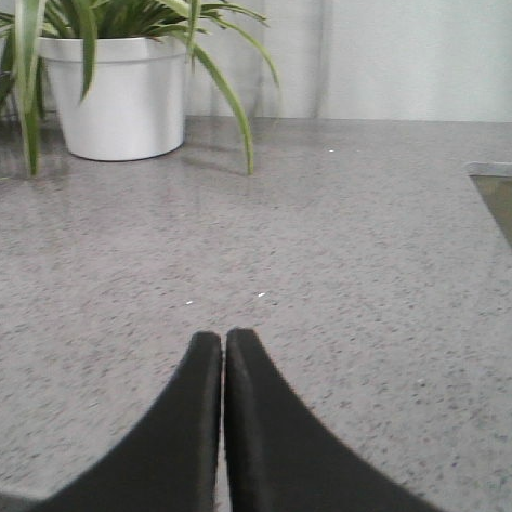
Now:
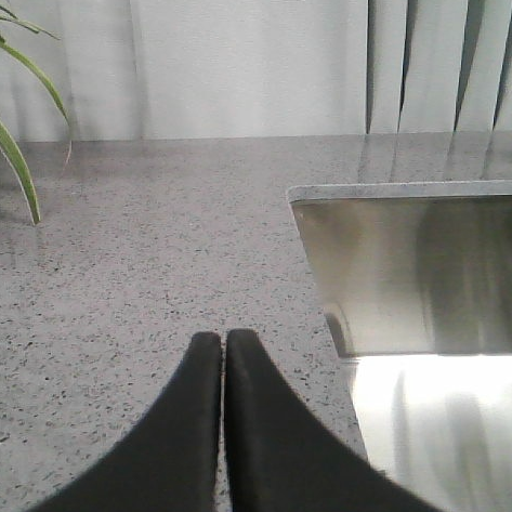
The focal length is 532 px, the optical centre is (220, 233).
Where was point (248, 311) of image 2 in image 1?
[446, 247]
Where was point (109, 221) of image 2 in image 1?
[308, 177]
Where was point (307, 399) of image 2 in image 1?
[510, 305]
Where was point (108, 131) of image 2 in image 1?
[288, 110]
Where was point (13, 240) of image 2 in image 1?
[235, 185]
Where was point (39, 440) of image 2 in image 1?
[307, 302]
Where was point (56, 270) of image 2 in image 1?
[277, 206]
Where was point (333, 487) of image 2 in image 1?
on the gripper
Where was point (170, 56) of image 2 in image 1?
[353, 44]
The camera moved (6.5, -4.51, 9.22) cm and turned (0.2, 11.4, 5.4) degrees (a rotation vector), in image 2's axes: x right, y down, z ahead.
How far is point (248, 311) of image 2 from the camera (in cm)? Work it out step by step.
Same point in image 1: (446, 247)
Lens distortion: small
Corrected for the turn = (446, 247) rotated by (-0.2, -11.4, -5.4) degrees = (330, 233)
Parallax in x = 330 - 248 = 82 px
Pixels from centre = 330 - 220 = 110 px
Depth = (focal length × move right - pixels from centre × move ahead) / parallax = (532 × 6.5 - 110 × 9.22) / 82 = (3458 - 1014.2) / 82 = 2443.8 / 82 = 29.8 cm
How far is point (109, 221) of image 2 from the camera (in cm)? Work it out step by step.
Same point in image 1: (308, 177)
Lens distortion: small
Corrected for the turn = (308, 177) rotated by (-0.2, -11.4, -5.4) degrees = (196, 177)
Parallax in x = 196 - 109 = 87 px
Pixels from centre = 196 - 220 = -24 px
Depth = (focal length × move right - pixels from centre × move ahead) / parallax = (532 × 6.5 - (-24) × 9.22) / 87 = (3458 - (-221.28)) / 87 = 3679.28 / 87 = 42.3 cm
